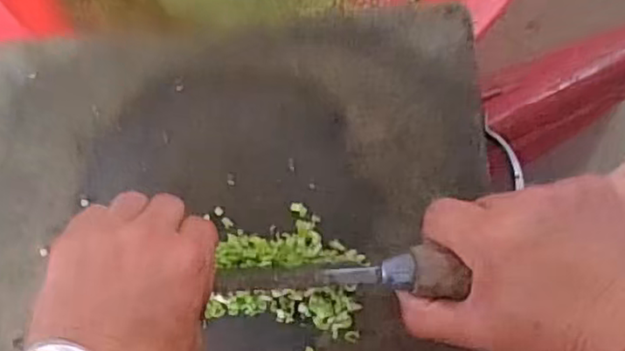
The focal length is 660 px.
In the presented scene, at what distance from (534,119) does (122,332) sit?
1.055 feet

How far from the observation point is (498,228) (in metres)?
0.319

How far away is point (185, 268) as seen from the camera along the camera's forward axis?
301 mm

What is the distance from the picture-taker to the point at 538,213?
31.8 centimetres

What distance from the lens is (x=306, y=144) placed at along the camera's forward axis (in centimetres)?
43.4

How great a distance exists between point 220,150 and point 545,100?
22.2 centimetres

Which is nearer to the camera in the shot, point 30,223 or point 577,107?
point 30,223

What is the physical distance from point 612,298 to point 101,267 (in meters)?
0.231

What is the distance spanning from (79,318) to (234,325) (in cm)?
14.0

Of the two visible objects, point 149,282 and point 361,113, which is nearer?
point 149,282

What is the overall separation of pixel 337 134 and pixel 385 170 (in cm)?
3.8

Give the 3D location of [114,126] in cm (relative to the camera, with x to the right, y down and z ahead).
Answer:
(-13.1, -3.2, 42.7)

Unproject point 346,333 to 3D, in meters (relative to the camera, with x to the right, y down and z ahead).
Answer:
(0.020, 0.101, 0.412)

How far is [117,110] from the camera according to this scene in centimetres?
42.9

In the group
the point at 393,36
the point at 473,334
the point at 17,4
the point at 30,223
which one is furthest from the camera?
the point at 17,4

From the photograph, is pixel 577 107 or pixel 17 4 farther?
pixel 17 4

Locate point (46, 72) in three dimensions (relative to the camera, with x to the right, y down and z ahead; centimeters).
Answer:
(-17.9, -6.9, 43.2)

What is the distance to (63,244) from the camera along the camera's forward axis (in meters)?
0.301

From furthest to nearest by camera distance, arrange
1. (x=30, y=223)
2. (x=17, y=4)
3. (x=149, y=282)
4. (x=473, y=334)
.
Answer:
(x=17, y=4) → (x=30, y=223) → (x=473, y=334) → (x=149, y=282)

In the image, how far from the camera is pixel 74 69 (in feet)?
1.421

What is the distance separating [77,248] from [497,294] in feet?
0.656

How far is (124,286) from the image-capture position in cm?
28.7

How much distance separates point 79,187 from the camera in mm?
418
